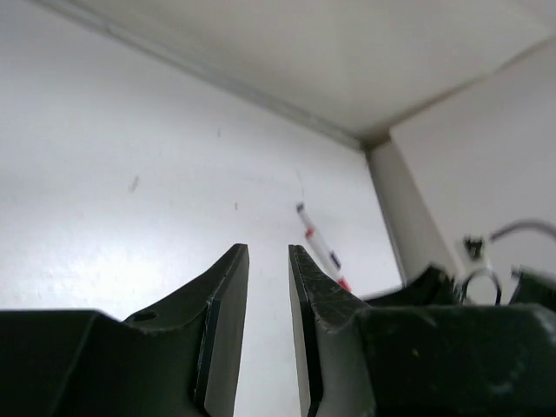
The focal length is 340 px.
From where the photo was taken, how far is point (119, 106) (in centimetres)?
38.8

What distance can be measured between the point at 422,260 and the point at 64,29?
728 millimetres

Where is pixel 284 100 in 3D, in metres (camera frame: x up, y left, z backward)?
(0.217, -0.008, -0.653)

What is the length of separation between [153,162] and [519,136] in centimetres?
65.7

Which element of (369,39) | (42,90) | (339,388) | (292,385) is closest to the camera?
(339,388)

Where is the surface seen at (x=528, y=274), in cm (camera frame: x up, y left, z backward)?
(-5.9, -24.1, -32.6)

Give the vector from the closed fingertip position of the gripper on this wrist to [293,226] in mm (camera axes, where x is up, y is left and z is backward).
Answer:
(-4, -25, -374)

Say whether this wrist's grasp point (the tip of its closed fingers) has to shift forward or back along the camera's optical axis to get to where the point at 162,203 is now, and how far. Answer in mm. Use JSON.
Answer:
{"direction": "forward", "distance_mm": 229}

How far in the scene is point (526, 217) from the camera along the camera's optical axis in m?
0.62

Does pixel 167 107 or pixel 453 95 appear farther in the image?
pixel 453 95

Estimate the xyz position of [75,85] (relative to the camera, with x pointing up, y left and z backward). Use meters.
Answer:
(0.137, 0.219, -0.359)

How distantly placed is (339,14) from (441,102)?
368mm

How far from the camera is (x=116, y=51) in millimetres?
416

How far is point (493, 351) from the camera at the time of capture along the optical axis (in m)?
0.03

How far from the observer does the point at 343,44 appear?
543 millimetres

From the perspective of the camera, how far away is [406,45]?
563 millimetres

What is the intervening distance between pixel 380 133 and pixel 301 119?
25.1cm

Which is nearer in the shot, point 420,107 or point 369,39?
point 369,39

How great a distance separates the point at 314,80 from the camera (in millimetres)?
616

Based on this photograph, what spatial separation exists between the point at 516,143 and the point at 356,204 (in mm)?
321

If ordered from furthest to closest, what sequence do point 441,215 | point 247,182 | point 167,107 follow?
point 441,215
point 247,182
point 167,107

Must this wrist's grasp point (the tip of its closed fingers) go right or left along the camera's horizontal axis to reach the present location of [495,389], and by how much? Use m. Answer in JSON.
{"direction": "right", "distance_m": 0.025}

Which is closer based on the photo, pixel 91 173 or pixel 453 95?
pixel 91 173

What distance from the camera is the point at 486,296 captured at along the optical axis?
641 millimetres

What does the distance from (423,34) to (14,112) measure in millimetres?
567

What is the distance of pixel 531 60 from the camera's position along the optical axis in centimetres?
64.5

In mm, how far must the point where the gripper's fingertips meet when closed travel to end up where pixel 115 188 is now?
260
